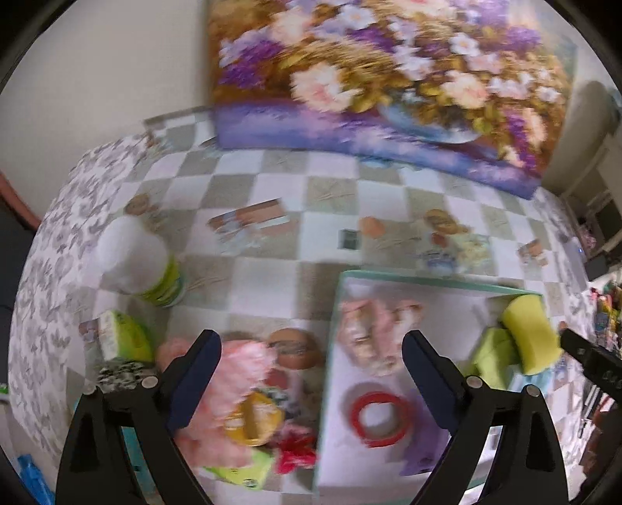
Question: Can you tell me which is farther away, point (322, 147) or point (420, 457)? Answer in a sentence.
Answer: When point (322, 147) and point (420, 457) are compared by camera distance, the farther is point (322, 147).

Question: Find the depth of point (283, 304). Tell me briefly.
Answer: Point (283, 304) sits 9.1 inches from the camera.

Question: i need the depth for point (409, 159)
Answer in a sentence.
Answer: The distance between the camera and point (409, 159) comes out to 12.2 inches.

